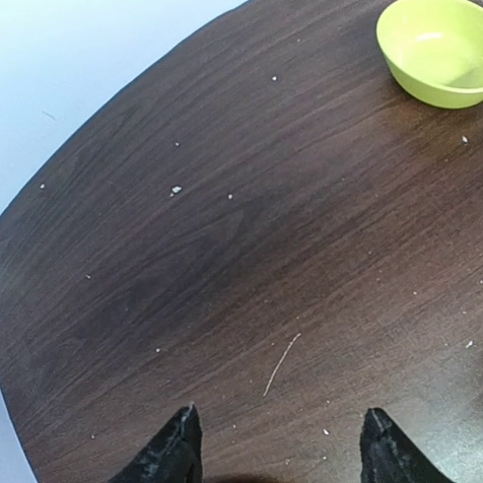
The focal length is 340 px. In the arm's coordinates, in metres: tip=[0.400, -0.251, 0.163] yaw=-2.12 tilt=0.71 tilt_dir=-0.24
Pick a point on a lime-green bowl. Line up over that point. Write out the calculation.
Lime-green bowl: at (452, 54)
Where the gripper would land: (333, 372)
Gap right in the image ≈ 0.125 m
Gap up in the image ≈ 0.258 m
Image right, in the arm's axes = (cos(yaw), sin(yaw)) = (cos(-2.12), sin(-2.12)) = (-0.522, -0.853)
Image up, in the arm's axes = (-sin(yaw), cos(yaw)) = (0.853, -0.522)
Move = gap right × image right + gap up × image up = 0.125 × (-0.522, -0.853) + 0.258 × (0.853, -0.522) = (0.155, -0.241) m
Target = tip + move = (0.400, -0.251) + (0.155, -0.241) = (0.555, -0.492) m
Length of the move = √(0.155² + (-0.241)²) = 0.287 m
Lined up before the move (within 0.02 m)? 0.287 ≥ 0.02, so no
